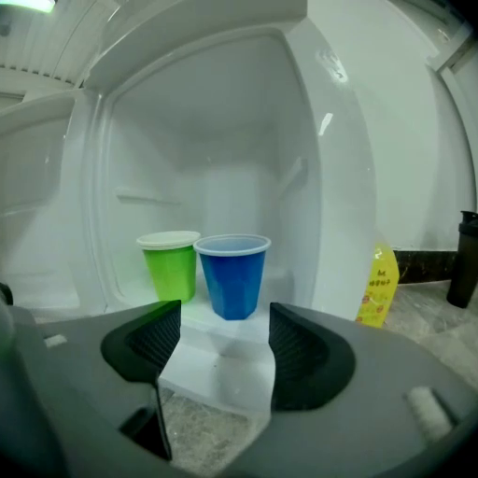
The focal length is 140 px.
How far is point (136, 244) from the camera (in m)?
0.204
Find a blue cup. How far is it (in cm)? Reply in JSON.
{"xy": [231, 276], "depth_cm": 11.1}
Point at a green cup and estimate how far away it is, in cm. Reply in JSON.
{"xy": [171, 266], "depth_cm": 13.7}
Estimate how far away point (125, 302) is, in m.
0.149
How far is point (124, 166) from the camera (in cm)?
17.5
